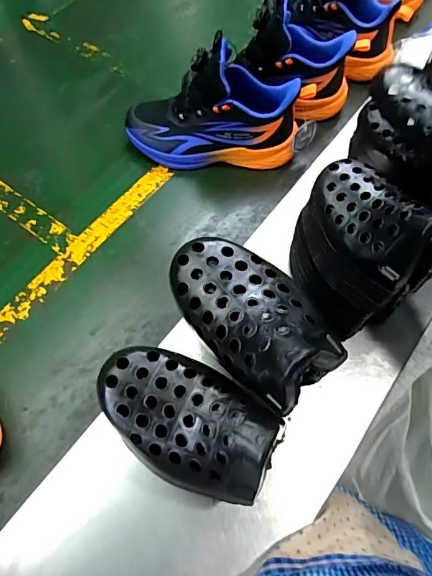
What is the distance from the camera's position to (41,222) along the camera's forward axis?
1.936ft

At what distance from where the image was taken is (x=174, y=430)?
0.305 meters

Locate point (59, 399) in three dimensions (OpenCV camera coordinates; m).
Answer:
(-0.180, 0.128, 0.484)

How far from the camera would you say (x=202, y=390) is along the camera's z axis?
30.9cm

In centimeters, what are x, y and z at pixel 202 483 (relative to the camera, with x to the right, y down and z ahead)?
(-1.0, 14.3, 30.6)

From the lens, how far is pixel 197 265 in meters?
0.324

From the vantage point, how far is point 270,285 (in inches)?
12.44

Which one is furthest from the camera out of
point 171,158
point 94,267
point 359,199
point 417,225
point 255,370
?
point 171,158

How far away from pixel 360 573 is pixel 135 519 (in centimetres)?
21.2

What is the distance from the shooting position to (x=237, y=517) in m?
0.404

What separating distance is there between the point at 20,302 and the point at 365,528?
476 mm

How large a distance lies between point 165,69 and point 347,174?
0.486 m

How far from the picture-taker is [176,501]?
41.4 cm

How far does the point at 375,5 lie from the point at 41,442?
0.783 m

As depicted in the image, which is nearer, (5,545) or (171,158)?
(5,545)

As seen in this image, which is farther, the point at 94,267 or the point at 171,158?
the point at 171,158

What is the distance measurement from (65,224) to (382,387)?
0.456 metres

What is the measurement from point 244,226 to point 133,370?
0.320m

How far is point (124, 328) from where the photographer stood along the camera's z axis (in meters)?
0.517

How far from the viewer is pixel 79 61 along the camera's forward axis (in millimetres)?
758

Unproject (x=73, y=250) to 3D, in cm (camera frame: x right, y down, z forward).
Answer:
(-19.1, -4.9, 56.8)

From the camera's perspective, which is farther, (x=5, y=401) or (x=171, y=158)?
(x=171, y=158)

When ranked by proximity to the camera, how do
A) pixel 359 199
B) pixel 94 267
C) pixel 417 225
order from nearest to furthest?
pixel 417 225 → pixel 359 199 → pixel 94 267
